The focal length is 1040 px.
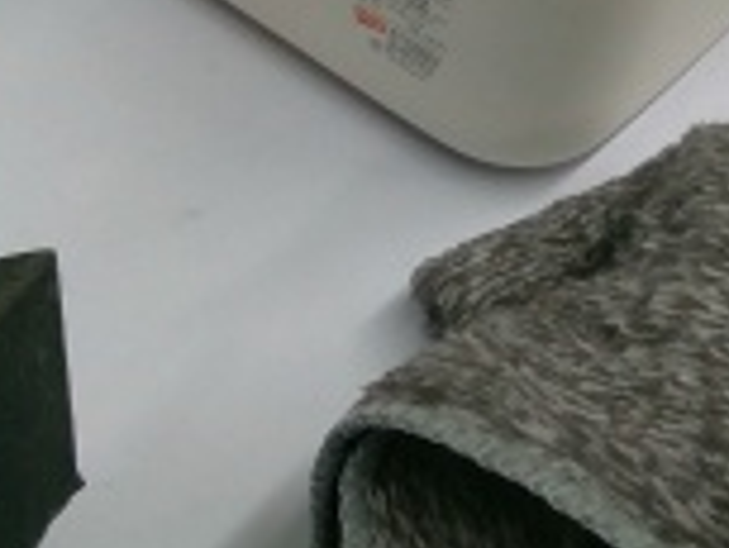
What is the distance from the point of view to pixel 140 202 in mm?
257

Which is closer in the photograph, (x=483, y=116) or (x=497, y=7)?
(x=497, y=7)

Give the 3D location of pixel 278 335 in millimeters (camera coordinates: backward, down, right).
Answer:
(-238, 14, -19)

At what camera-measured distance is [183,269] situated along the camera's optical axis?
0.809 feet

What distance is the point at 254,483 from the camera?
0.22 meters

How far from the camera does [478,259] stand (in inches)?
8.77

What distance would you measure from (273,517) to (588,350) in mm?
84

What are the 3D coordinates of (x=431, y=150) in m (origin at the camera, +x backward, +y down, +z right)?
(-0.277, -0.033, 0.018)

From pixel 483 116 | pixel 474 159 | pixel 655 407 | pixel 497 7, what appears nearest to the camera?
pixel 655 407

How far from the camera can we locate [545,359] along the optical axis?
15.5cm

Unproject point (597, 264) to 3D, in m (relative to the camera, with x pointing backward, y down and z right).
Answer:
(-0.213, -0.002, 0.049)

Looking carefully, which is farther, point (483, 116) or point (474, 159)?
point (474, 159)

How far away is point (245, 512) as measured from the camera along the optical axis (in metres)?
0.21

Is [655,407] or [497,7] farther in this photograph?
[497,7]

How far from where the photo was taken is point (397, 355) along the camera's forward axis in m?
0.24

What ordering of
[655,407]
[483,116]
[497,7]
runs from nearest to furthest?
[655,407]
[497,7]
[483,116]

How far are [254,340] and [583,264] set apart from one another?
2.97 inches

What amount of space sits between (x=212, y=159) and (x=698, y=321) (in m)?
0.15

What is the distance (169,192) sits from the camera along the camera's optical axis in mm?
260

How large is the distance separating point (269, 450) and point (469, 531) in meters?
0.07

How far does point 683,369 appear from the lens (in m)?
0.15

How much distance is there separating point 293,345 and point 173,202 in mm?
51
